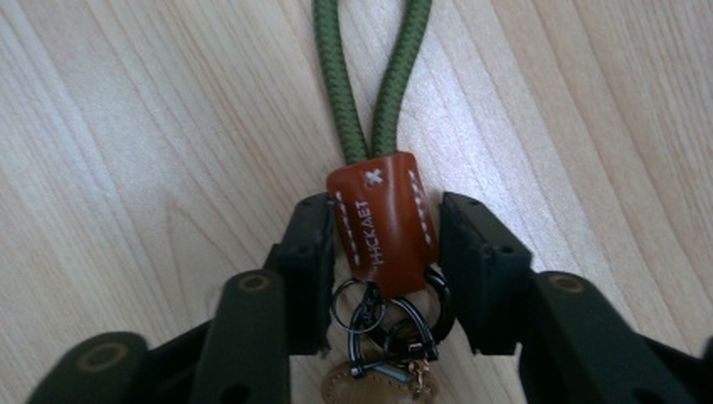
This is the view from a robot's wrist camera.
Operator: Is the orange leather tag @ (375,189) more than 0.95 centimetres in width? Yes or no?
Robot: Yes
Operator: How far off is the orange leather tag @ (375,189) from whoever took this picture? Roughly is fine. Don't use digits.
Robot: Eight centimetres
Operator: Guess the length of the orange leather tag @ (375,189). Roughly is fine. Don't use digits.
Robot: Three centimetres
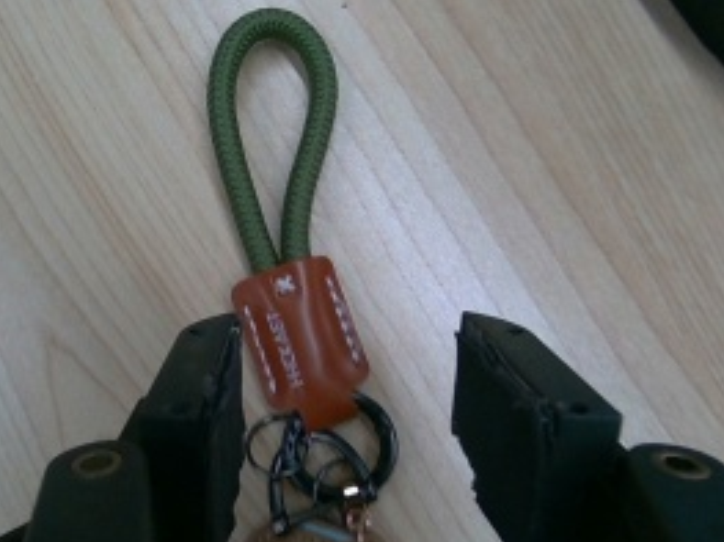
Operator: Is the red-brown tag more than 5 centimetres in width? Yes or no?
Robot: No
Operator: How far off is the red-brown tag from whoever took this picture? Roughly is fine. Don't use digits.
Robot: Fourteen centimetres
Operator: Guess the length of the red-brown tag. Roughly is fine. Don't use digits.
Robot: Four centimetres
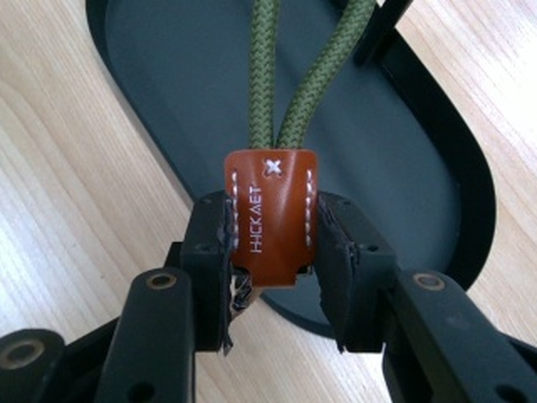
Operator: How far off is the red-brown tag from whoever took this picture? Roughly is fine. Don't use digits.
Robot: Nine centimetres
